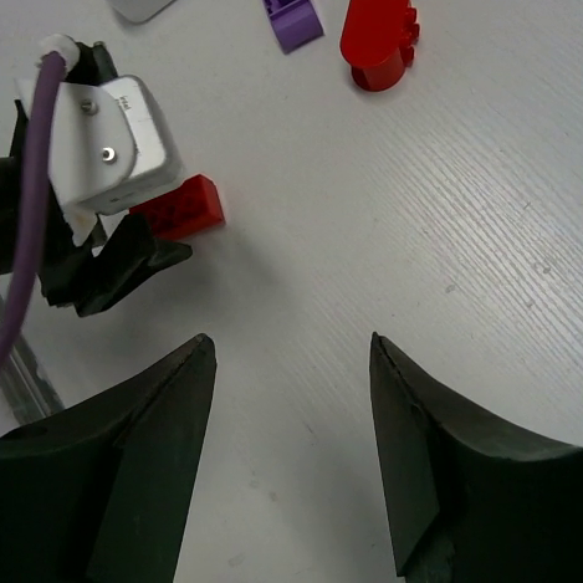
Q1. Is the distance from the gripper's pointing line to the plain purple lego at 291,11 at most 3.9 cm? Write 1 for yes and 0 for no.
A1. 1

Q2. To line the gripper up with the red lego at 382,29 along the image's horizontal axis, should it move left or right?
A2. Right.

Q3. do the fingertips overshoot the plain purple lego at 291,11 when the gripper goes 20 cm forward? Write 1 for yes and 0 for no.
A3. 0

